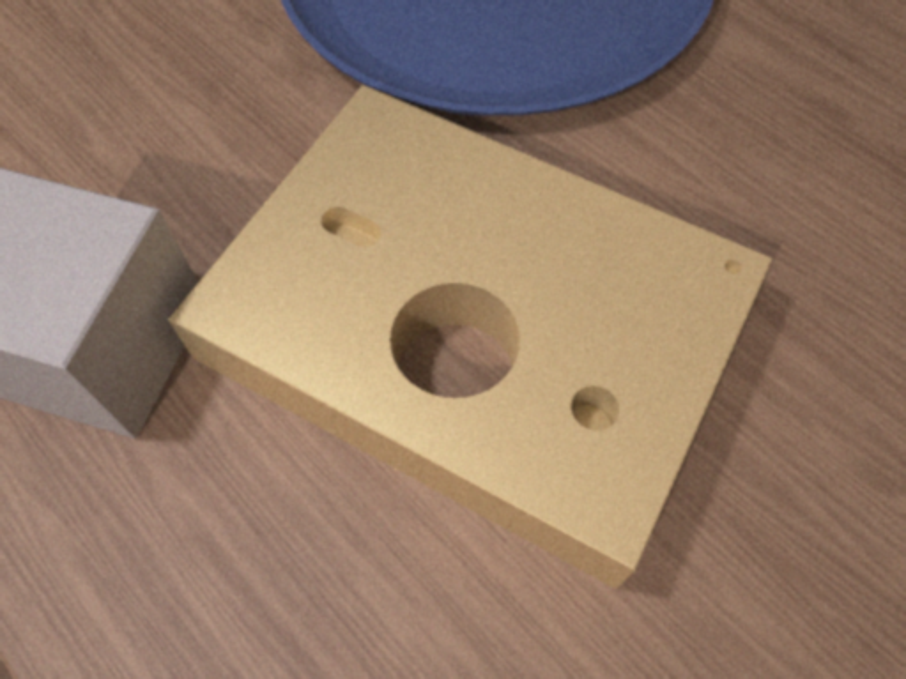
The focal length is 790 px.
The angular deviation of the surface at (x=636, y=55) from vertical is 70°.
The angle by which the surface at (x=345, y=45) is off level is 20°.
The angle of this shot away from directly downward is 28°.
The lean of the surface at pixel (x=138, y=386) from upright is 0°.
